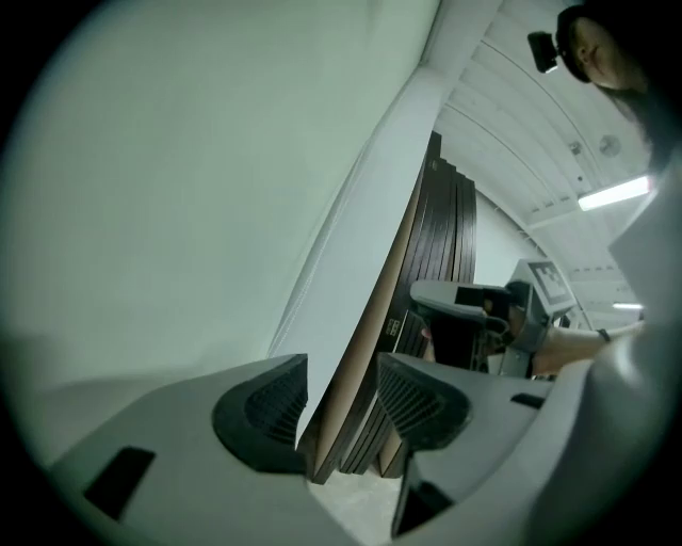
What depth would a depth sensor at the camera report for the spot at pixel 363,380?
Answer: 48.9cm.
If you measured from the camera, would the spot at pixel 368,336 or the spot at pixel 343,273 be closer?
Answer: The spot at pixel 343,273.
Could you work out the distance between the spot at pixel 343,273 and the spot at pixel 431,173?
Answer: 55.0cm.
The spot at pixel 382,242 vs the spot at pixel 431,173: is the first one farther from the camera? Yes or no?
Answer: No.
Can you tell me whether the spot at pixel 201,190 or the spot at pixel 386,348 is closer to the camera?
Answer: The spot at pixel 201,190.
how far is it the spot at pixel 363,380 to the spot at pixel 201,190
Answer: 63.0cm.
Determine the distance from the spot at pixel 386,348 to the spot at pixel 368,336.
Answer: 7.6cm.
